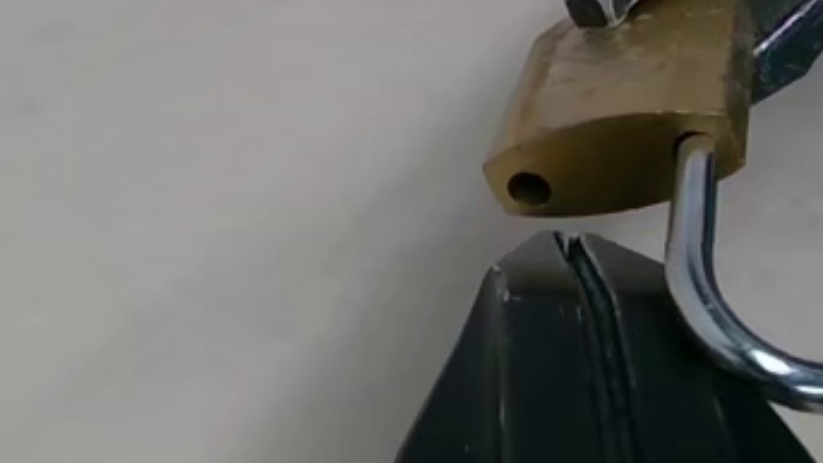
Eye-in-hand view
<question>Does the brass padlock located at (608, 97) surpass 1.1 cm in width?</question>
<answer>yes</answer>
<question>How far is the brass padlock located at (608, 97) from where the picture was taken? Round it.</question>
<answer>Maybe 8 cm.</answer>
